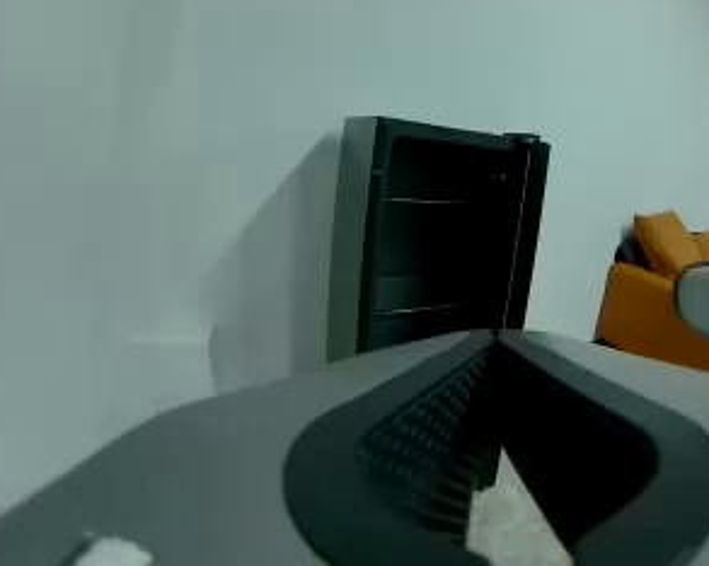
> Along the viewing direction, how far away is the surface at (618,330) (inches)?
56.4
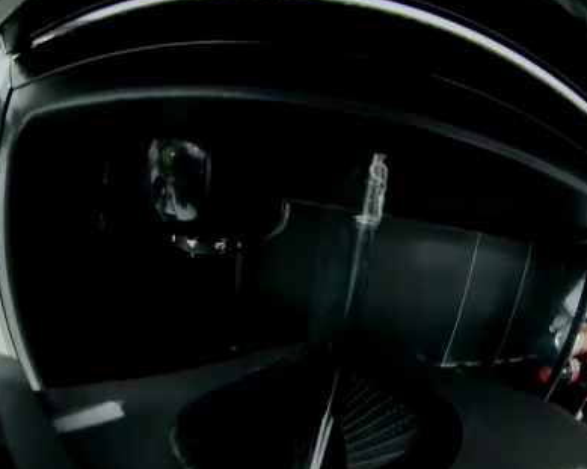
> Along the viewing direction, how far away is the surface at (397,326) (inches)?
14.3
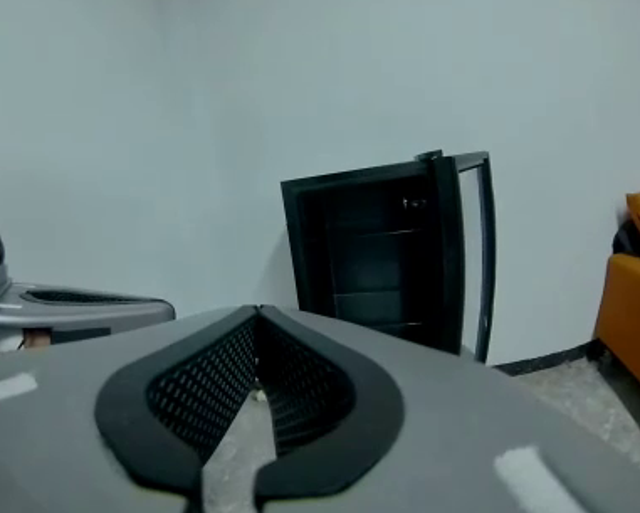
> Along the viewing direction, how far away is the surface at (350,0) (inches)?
27.0
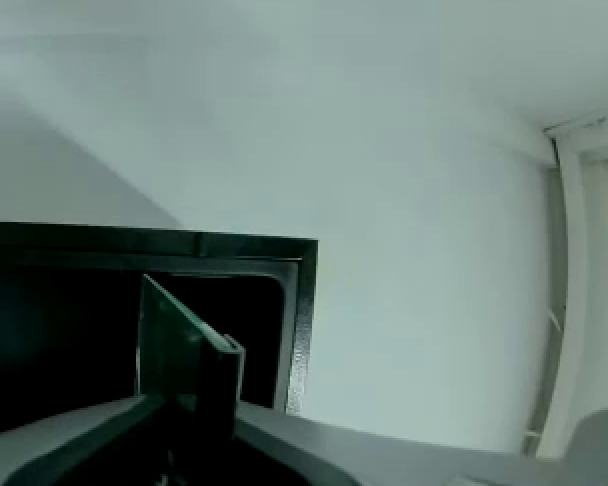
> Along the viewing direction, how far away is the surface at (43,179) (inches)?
17.3
